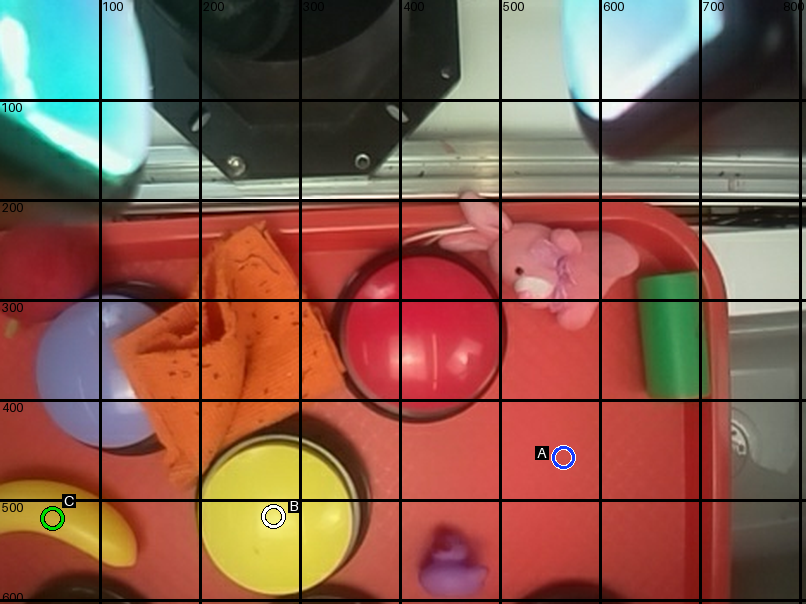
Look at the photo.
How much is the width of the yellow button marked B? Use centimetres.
8 centimetres
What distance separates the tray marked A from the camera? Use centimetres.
29 centimetres
